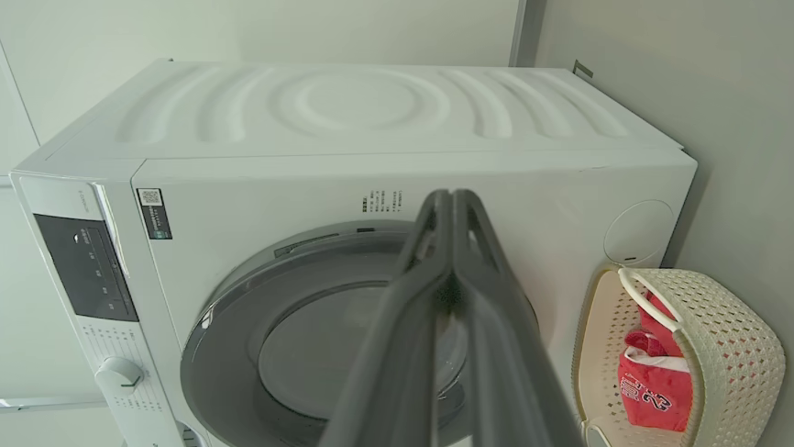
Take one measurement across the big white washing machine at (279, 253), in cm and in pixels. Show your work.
Real size ~ 73.5 cm
Opposite edges: (72, 321), (657, 130)
Apparent size = sqrt((657 - 72)**2 + (321 - 130)**2) = 615 px
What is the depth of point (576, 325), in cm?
62.8
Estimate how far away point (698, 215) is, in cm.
56.6
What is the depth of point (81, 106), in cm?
87.3
